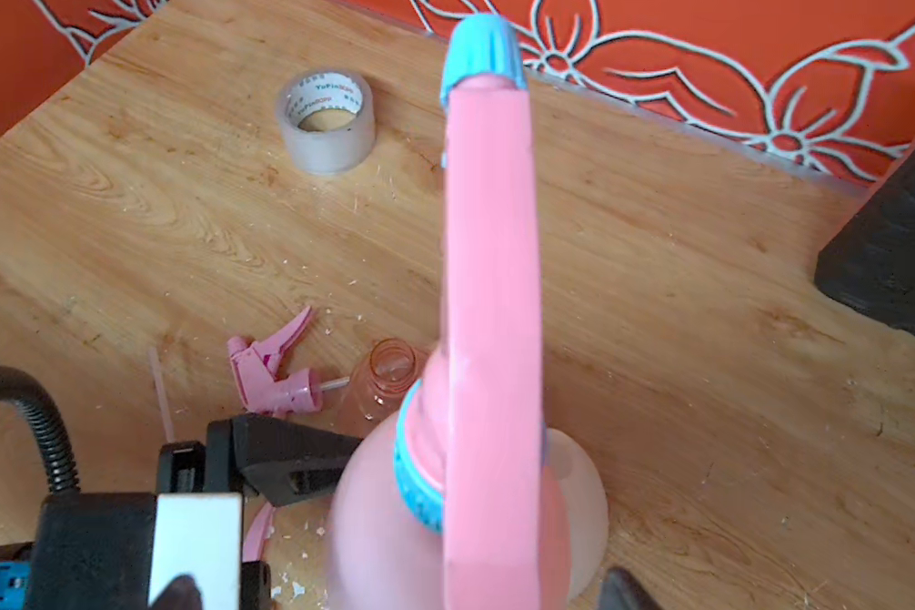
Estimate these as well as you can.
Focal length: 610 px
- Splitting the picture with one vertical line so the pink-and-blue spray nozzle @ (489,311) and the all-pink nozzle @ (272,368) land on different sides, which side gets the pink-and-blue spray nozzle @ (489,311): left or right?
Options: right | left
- right
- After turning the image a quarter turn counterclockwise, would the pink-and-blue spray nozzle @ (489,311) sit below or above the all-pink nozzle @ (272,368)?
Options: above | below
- above
